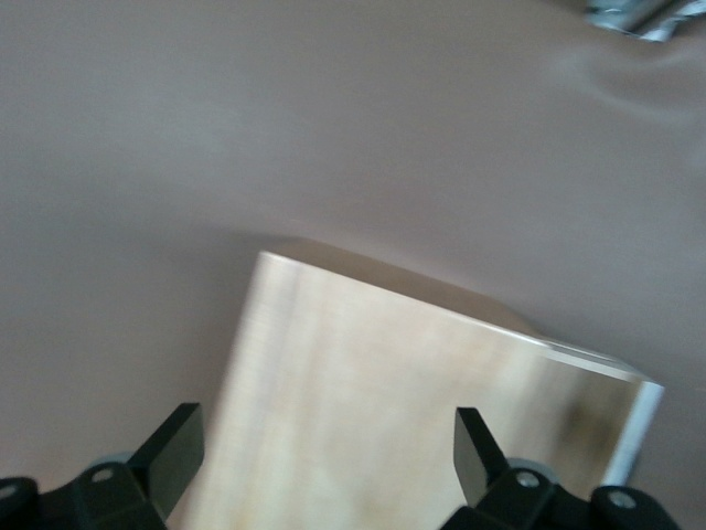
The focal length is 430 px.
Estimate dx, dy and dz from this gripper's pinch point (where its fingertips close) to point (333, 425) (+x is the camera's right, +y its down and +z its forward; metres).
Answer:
(-0.010, 0.079, 0.223)

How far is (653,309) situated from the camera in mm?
564

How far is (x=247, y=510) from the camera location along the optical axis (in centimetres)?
40.4

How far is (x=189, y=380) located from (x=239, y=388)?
0.272m

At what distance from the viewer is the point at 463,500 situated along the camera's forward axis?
390 mm

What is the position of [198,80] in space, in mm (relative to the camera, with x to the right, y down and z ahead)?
(-213, -254, 570)

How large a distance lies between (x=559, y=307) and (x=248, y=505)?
0.447 meters

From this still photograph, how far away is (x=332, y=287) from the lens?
1.222 ft

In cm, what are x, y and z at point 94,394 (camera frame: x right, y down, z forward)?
(-39.0, 18.6, 63.1)

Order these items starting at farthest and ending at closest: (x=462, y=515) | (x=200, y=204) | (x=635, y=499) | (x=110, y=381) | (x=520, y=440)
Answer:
(x=110, y=381) > (x=200, y=204) > (x=520, y=440) > (x=635, y=499) > (x=462, y=515)

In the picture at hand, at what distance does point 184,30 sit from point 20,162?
301 mm

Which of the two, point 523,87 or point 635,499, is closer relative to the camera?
point 635,499

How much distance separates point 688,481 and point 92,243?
897 mm

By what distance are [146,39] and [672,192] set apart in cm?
72.0

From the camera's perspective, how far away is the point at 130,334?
2.022 ft

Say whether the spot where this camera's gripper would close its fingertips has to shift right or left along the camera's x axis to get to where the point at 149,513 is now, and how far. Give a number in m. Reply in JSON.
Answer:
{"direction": "left", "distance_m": 0.032}

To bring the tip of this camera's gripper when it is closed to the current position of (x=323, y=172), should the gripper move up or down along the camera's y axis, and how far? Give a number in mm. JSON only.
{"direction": "up", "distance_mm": 192}

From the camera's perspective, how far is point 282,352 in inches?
15.05

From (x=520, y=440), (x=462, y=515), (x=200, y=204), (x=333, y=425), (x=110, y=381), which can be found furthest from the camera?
(x=110, y=381)

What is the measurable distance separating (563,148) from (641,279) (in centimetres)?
20.3

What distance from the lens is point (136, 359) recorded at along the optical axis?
2.034ft

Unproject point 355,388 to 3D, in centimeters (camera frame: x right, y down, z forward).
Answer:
(-0.1, 10.6, 38.2)

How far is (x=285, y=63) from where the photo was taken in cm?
55.9

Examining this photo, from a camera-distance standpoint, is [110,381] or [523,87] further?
[110,381]

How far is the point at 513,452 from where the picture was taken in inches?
17.42

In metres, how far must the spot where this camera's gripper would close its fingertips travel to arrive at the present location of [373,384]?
0.222
